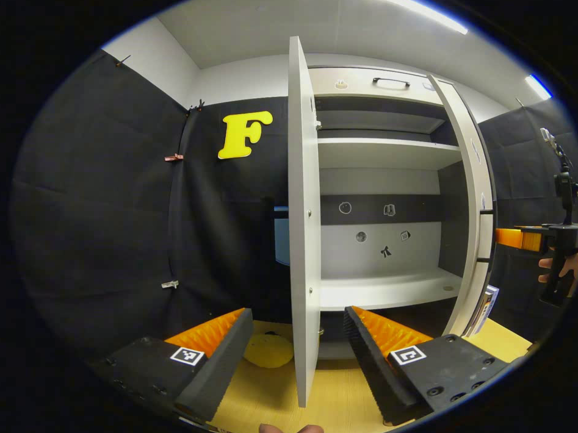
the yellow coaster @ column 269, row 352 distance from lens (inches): 21
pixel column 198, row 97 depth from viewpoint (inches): 40
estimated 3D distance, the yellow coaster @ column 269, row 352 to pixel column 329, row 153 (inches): 31
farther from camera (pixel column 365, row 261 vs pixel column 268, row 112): pixel column 268, row 112
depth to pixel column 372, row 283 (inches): 22
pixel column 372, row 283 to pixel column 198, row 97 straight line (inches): 62
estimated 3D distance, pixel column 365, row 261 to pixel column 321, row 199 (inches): 12
